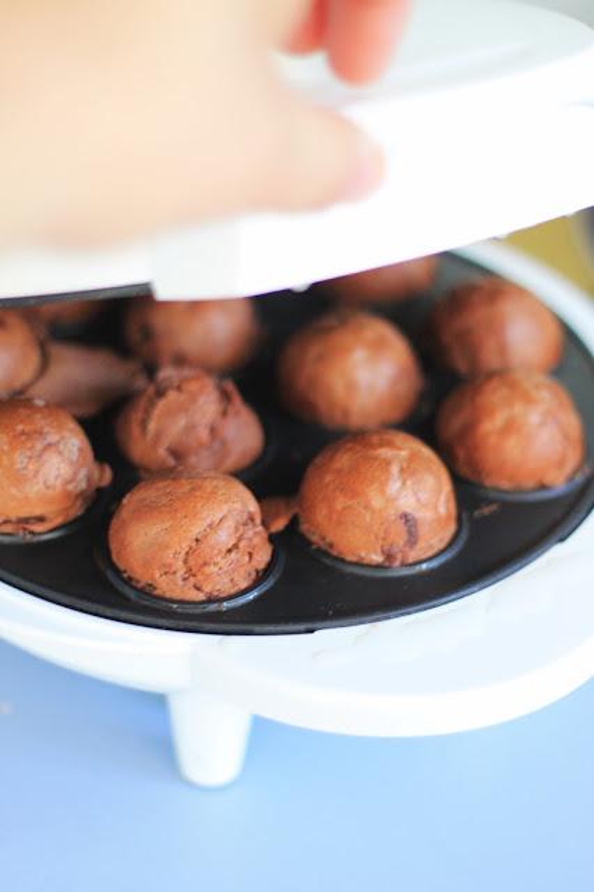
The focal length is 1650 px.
Query: How broad is the baked cake ball at <190, 538>?
a: 0.8 in b: 1.6 in c: 3.3 in
Result: b
Query: Jaw opening for the appliance foot in inches?
Result: 0.8 in.
